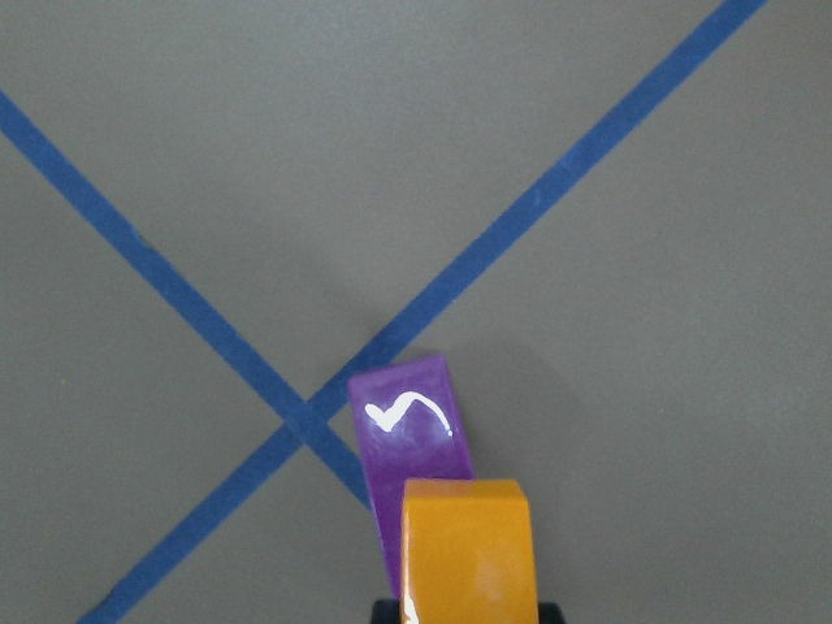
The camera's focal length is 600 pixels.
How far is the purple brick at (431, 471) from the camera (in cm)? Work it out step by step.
True span ≈ 3.2 cm
Endpoints: (367, 487), (471, 462)
Span in the image = sqrt((471 - 367)^2 + (487 - 462)^2) = 107 px
Distance from the camera = focal length * true span / span in the image = 600 * 3.2 / 107 = 17.9 cm
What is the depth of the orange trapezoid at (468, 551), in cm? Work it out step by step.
True span ≈ 3.2 cm
Endpoints: (402, 551), (533, 551)
Span in the image = 533 - 402 = 131 px
Distance from the camera = focal length * true span / span in the image = 600 * 3.2 / 131 = 14.7 cm
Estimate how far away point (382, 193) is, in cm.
20.6
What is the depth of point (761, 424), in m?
0.201
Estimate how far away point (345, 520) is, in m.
0.206
